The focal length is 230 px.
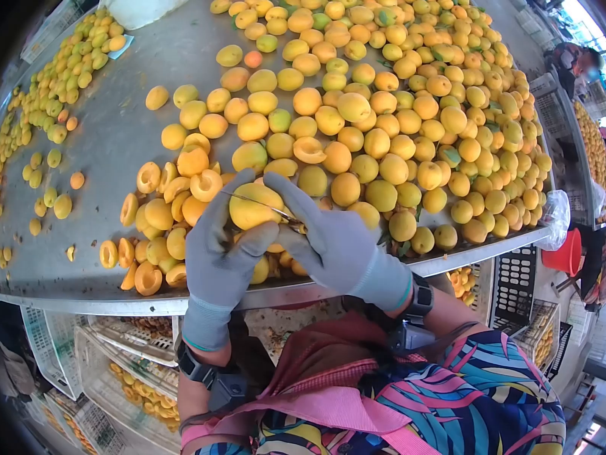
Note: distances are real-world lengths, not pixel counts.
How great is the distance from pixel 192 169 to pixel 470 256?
0.47 meters

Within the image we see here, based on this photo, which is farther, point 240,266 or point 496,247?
point 496,247

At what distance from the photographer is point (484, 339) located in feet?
0.64

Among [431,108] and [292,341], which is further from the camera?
[292,341]

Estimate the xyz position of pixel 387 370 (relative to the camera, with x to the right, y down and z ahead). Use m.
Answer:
(0.106, 0.185, 0.247)

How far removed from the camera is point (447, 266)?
32.2cm

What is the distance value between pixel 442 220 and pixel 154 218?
1.597 feet

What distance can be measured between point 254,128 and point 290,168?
8.3cm

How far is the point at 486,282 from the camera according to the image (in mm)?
551

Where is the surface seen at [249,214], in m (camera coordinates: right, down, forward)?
(-0.045, -0.011, 0.191)

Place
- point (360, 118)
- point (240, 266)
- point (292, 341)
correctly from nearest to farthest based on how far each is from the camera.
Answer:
point (240, 266) → point (360, 118) → point (292, 341)

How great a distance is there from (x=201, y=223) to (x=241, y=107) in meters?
0.20

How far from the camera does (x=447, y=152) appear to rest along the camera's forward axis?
344 mm

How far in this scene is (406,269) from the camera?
9.35 inches

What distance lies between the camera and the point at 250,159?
1.020 ft

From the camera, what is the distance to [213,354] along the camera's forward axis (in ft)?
0.69

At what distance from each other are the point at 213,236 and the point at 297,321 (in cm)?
62.4

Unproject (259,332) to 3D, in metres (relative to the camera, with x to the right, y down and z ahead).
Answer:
(-0.153, 0.349, 0.722)

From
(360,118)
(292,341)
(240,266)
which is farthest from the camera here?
(292,341)

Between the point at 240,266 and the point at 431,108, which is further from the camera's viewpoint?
the point at 431,108

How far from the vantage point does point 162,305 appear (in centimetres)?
28.1

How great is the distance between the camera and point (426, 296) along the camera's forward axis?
0.23 m

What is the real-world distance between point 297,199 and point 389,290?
0.422ft
